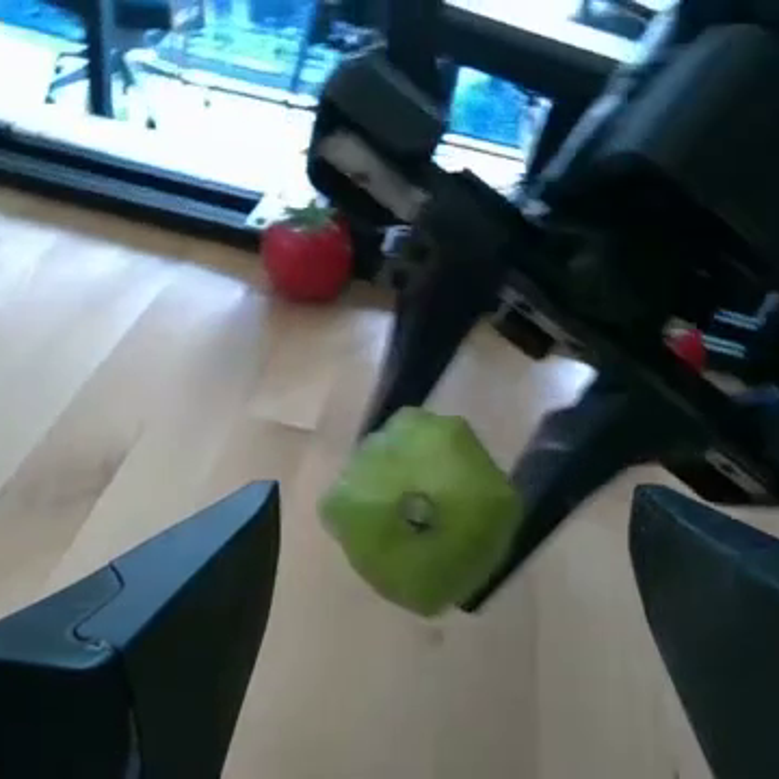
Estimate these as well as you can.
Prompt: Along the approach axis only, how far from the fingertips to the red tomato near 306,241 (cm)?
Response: 41.9 cm

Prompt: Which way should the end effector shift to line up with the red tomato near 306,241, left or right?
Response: Left

